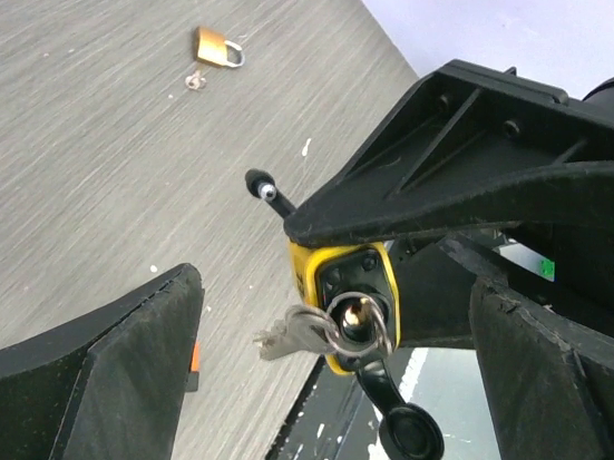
[request] How much distance separates the camera from the surface at (467, 362)? Give it in cm. Digits only.
[reply] 65.4
[request] Is the surface at (70, 456) nearer than 4 centimeters to the camera or not?
[reply] No.
[request] Tell me the distance from the viewpoint to the surface at (452, 183). Give it in cm. Digits only.
[reply] 14.9
[request] Out of the surface at (168, 377) and the surface at (148, 7), which one is the farther away?
[reply] surface at (148, 7)
[request] Depth reading at the surface at (129, 418)? Give it in cm. Digits only.
[reply] 10.4
[request] What's the distance to the surface at (279, 364) from the camera position? Give it in cm. Digits only.
[reply] 48.9
